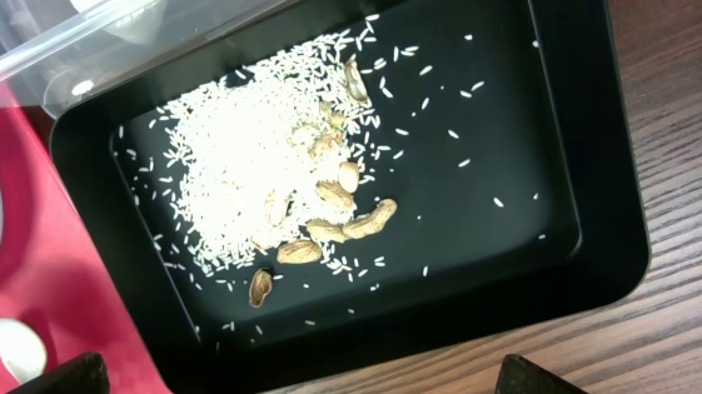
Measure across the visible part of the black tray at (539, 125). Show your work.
Real size ≈ 27.1 cm
Edge pixels: (96, 243), (622, 109)
Size in pixels = √((622 − 96)² + (243 − 109)²) = 543 px
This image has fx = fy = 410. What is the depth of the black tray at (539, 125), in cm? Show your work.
Distance = focal length × real size / size in pixels = 410 × 27.1 / 543 = 20.5 cm
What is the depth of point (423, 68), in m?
0.216
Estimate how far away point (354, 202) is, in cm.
23.8
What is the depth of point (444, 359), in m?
0.262
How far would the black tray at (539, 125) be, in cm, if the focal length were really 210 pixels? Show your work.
Distance = focal length × real size / size in pixels = 210 × 27.1 / 543 = 10.5 cm
